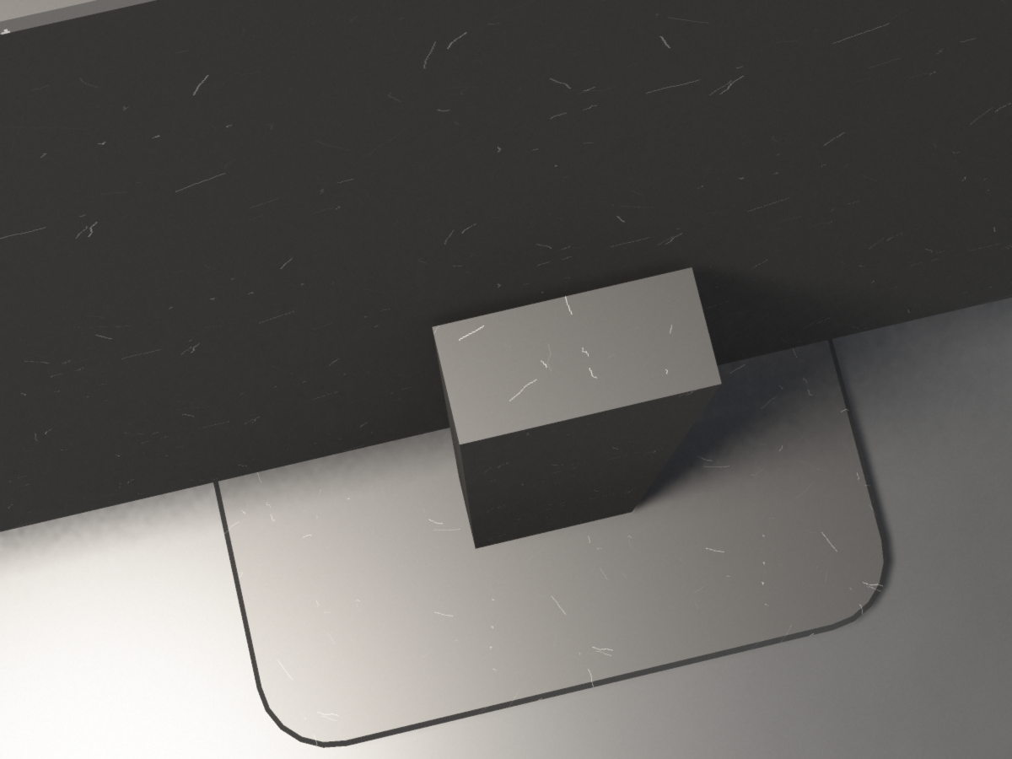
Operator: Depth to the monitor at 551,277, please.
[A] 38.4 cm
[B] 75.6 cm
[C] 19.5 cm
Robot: A
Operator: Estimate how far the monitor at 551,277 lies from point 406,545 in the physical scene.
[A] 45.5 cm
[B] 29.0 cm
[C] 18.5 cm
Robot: B
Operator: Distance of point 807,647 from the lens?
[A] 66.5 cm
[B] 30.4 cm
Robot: A
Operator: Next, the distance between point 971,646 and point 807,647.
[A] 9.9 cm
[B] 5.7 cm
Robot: B
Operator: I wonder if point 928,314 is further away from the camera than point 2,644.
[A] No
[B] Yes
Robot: A
